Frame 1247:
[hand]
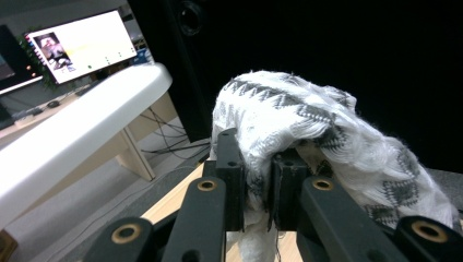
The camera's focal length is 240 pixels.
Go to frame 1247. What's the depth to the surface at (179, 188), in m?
0.584 m or so.
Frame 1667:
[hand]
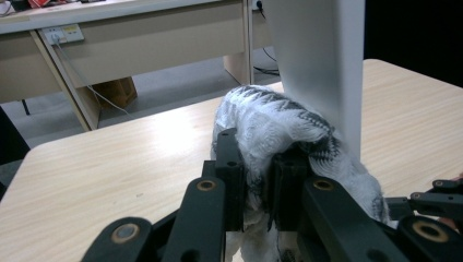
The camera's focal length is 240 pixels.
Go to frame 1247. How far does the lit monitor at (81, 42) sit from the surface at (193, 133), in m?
Best guess: 1.011 m.
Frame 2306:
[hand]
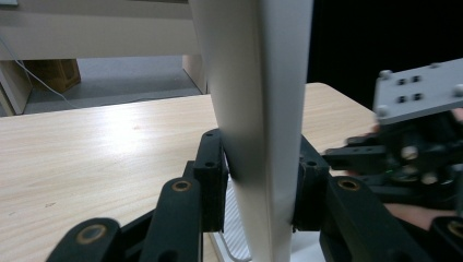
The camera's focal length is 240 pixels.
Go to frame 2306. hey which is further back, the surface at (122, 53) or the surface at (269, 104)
It would be the surface at (122, 53).
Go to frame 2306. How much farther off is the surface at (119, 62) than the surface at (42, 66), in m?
I'd say 0.695 m.
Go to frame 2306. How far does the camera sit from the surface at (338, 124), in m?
The camera is 0.482 m from the surface at (338, 124).
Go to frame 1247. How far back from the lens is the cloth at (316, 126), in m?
Close to 0.081 m.
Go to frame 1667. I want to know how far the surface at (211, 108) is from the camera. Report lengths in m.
It's about 0.482 m away.
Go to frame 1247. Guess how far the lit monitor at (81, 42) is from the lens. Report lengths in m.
Around 1.639 m.
